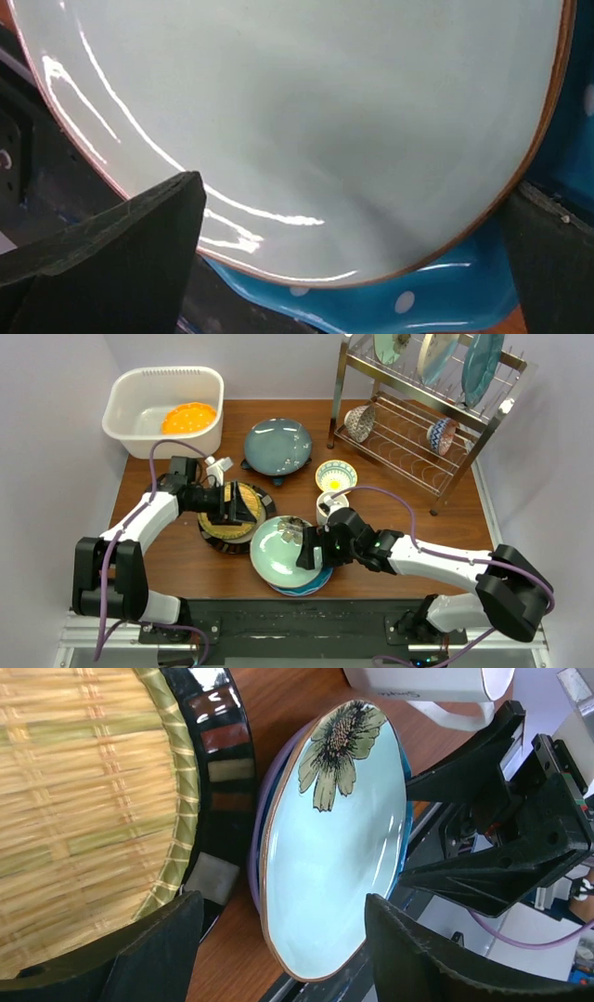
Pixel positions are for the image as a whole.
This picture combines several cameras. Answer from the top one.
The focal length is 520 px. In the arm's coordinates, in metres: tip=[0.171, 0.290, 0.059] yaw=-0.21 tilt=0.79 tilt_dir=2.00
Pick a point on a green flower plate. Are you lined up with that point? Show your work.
Green flower plate: at (289, 87)
Spot straight below the gripper: (365, 171)
Error right in the picture ≈ -0.029 m
Error up in the picture ≈ 0.024 m
Picture right, in the arm's axes = (cos(yaw), sin(yaw)) = (cos(-0.21), sin(-0.21)) = (0.978, -0.208)
Picture up, in the arm's axes = (-sin(yaw), cos(yaw)) = (0.208, 0.978)
Move = error right × picture right + error up × picture up = -0.029 × (0.978, -0.208) + 0.024 × (0.208, 0.978) = (-0.023, 0.030) m
Goal = tip + move = (0.171, 0.290) + (-0.023, 0.030) = (0.148, 0.320) m
Length of the move = √((-0.023)² + 0.030²) = 0.038 m
Lined up (within 0.02 m)? 0.038 ≥ 0.02, so no
